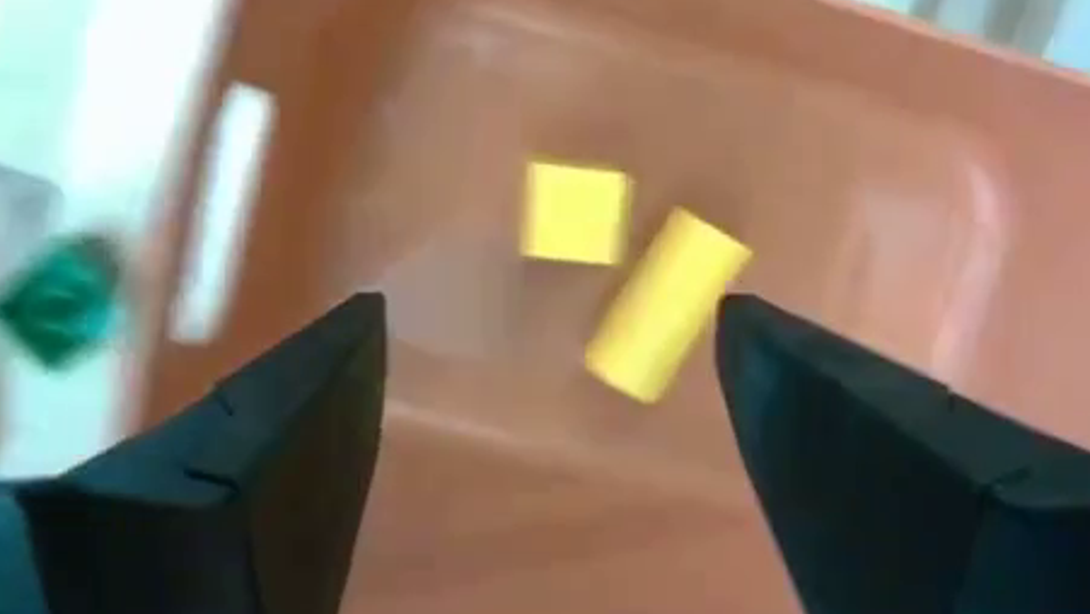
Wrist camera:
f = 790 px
Which half of the frame is the worse place to drop a tool that must not touch the part of the orange bin at (982, 201), right or left?
[A] left
[B] right
B
If a bug swapped left and right in a detector, which object would it wrongly call the left one, the yellow block at (658, 315) or the green block at (51, 305)?
[A] the yellow block
[B] the green block
A
Moving the green block at (51, 305) the greatest distance sideways to touch a side border, which border, left or right, would it touch?
[A] left
[B] right
B
